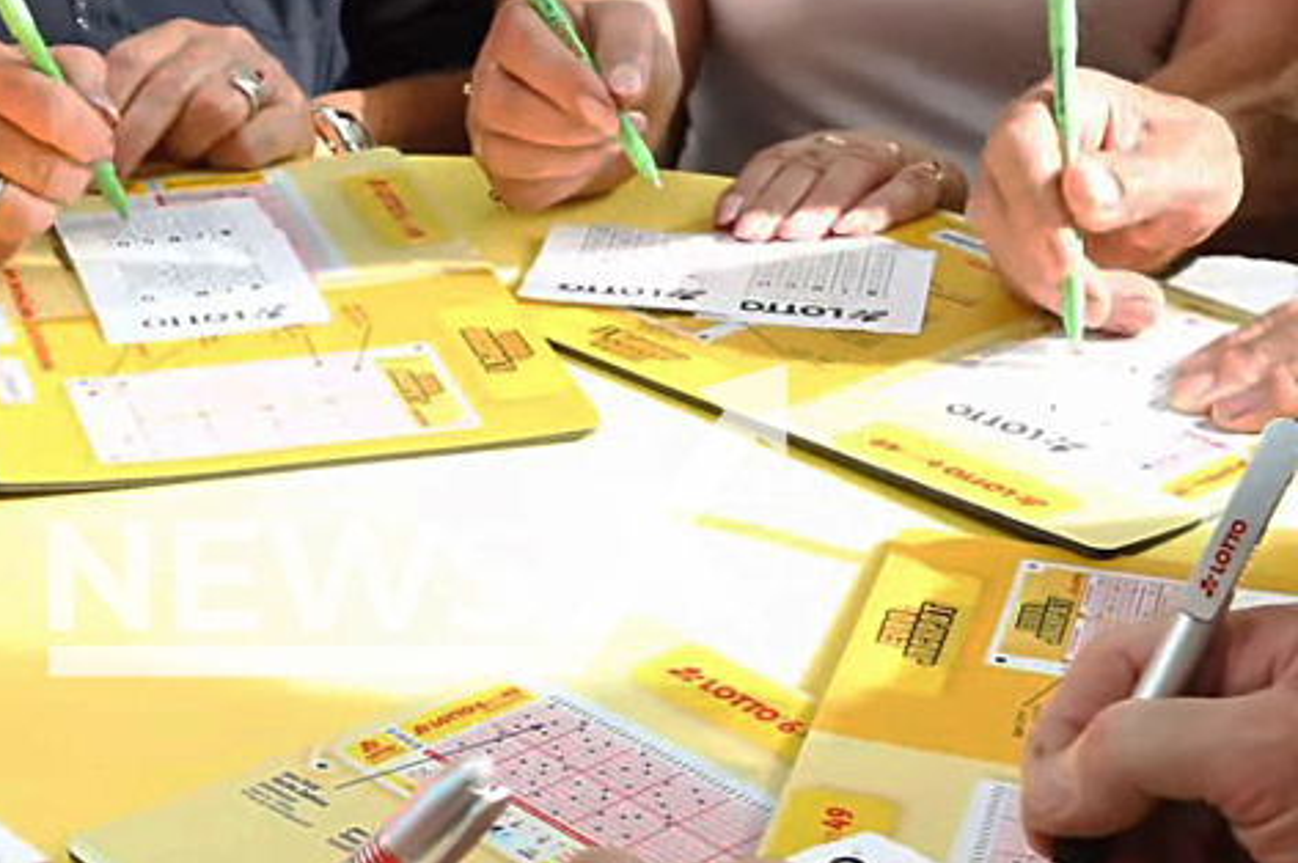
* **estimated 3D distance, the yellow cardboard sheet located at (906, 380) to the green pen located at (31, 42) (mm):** 420
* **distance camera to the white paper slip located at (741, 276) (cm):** 159
